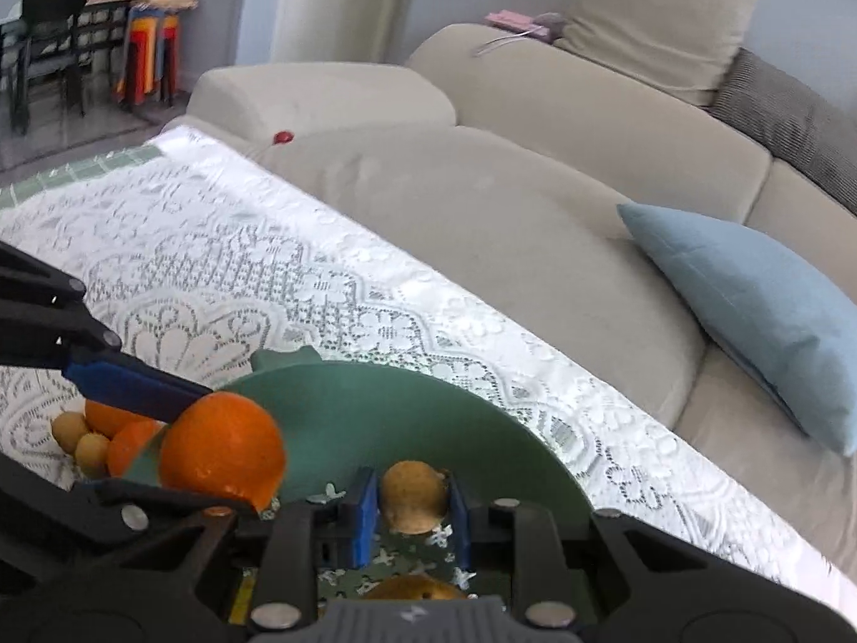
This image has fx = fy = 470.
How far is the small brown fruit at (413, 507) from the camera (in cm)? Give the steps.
Physical size ≈ 2.3 cm
Edge pixels: (413, 461), (413, 534)
Apparent size = 534 - 461 = 73 px
Depth = focal length · physical size / apparent size = 470 · 2.3 / 73 = 14.8 cm
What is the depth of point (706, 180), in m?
0.82
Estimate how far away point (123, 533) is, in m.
0.09
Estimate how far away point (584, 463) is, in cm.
31.9
